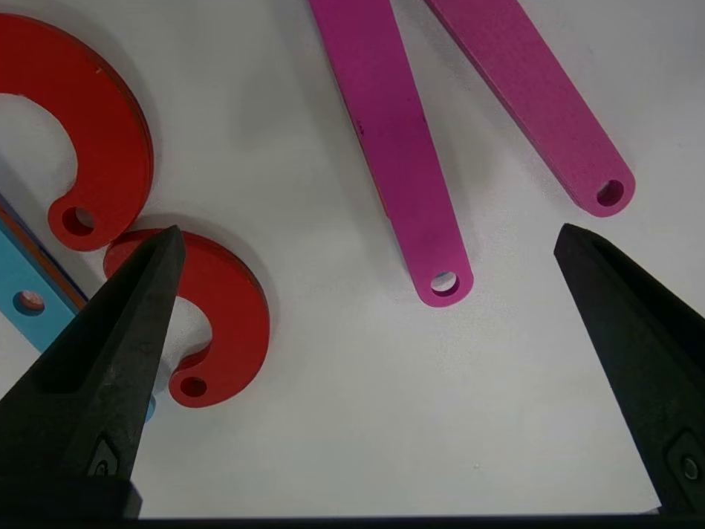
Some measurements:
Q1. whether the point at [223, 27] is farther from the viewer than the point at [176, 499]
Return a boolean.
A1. False

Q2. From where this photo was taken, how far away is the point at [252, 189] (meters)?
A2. 0.154 m

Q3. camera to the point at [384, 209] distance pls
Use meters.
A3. 0.153 m

